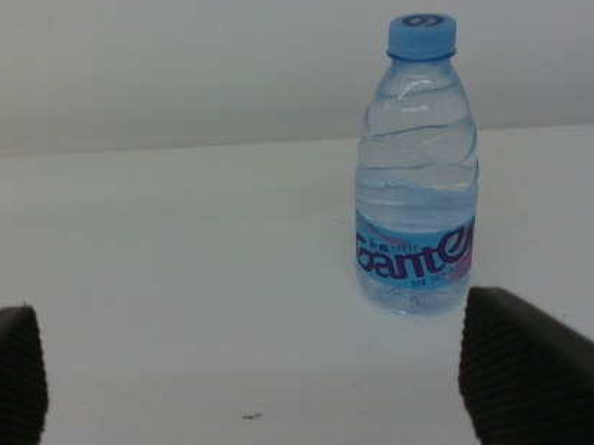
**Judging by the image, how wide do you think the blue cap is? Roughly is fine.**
approximately 30 millimetres

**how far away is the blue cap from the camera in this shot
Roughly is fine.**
approximately 304 millimetres

